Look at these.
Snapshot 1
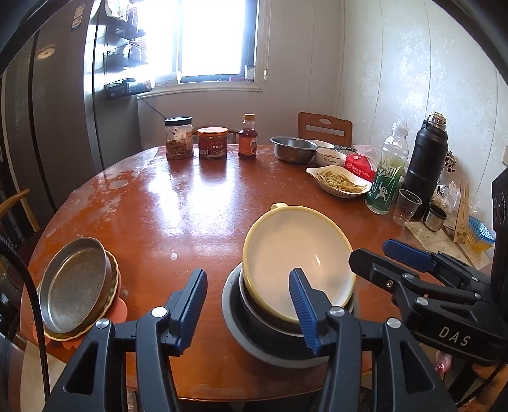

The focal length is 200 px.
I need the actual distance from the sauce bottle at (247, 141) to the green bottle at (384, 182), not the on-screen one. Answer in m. 0.418m
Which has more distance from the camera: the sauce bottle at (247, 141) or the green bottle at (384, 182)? the sauce bottle
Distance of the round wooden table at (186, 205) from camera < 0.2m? nope
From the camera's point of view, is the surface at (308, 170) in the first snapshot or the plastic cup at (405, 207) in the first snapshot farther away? the surface at (308, 170) in the first snapshot
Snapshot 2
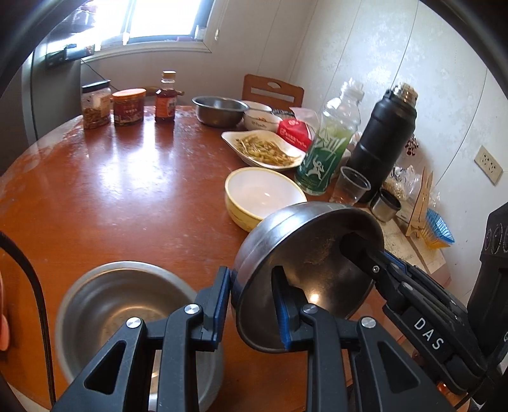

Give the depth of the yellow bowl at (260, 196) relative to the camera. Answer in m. 0.293m
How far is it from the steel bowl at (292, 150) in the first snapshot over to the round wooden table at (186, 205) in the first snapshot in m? 0.386m
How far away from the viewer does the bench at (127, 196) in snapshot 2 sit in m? 0.251m
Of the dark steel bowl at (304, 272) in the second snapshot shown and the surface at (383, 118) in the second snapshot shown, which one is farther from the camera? the surface at (383, 118) in the second snapshot shown
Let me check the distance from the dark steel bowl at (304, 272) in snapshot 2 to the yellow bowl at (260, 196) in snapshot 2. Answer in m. 0.168m
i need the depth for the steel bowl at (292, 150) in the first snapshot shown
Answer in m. 0.618m
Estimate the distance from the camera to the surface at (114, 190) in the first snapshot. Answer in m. 0.437m
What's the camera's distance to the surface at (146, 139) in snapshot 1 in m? 1.313m
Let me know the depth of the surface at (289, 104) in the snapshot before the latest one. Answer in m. 1.367m
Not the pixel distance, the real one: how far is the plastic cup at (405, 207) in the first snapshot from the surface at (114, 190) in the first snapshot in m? 0.717m
